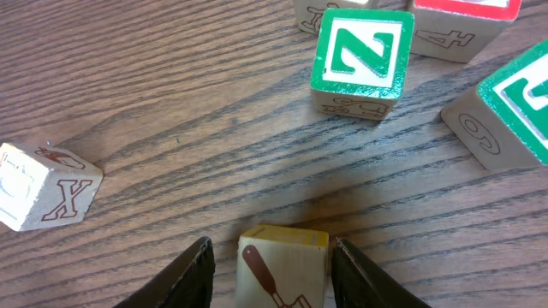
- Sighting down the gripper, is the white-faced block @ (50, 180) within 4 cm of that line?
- No
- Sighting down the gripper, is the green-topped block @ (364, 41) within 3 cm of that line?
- No
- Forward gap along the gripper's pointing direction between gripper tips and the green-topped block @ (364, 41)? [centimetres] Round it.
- About 3 cm
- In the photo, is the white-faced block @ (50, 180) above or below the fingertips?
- Above
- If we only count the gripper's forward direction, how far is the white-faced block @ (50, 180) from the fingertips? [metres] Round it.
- About 0.03 m
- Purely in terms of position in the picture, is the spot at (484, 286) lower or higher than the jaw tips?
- Lower
